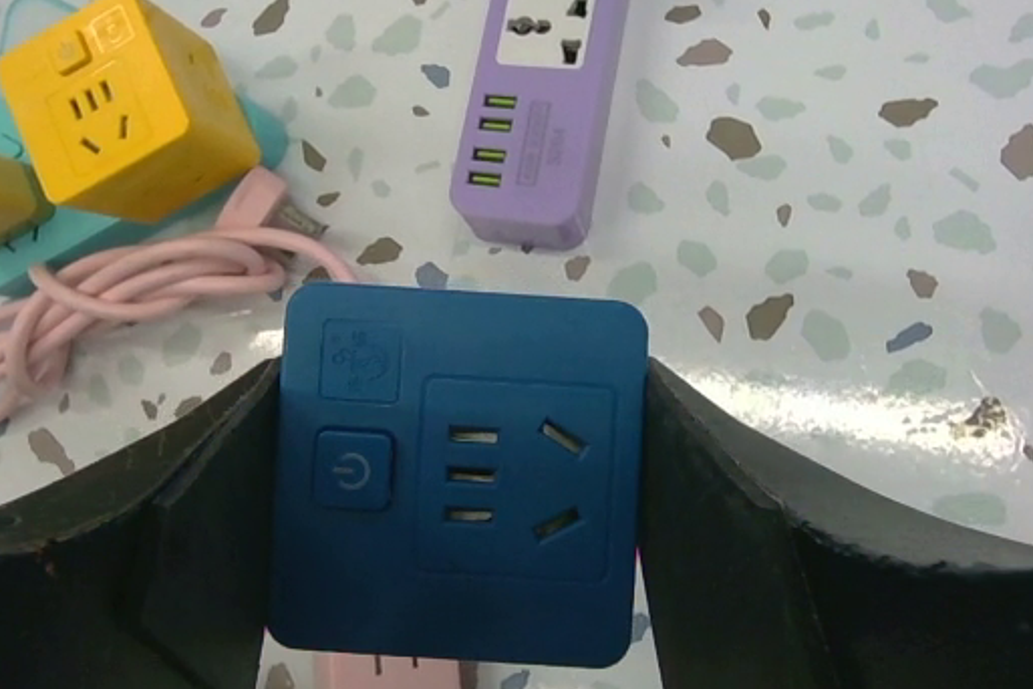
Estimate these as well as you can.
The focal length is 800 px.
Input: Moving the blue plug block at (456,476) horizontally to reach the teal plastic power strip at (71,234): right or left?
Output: left
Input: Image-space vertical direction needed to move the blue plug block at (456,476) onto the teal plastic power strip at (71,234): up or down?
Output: up
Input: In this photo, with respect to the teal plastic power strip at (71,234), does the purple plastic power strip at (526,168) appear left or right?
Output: right
